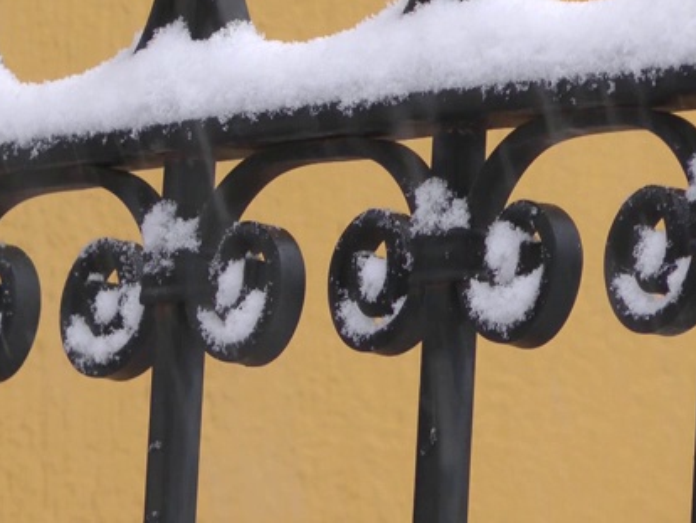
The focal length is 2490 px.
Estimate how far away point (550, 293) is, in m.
1.07
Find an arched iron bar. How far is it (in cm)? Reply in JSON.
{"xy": [562, 132], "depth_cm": 108.2}
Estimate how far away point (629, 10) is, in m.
1.06
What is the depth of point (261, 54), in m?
1.19
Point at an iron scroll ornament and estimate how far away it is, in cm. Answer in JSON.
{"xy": [271, 249], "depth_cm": 115.0}
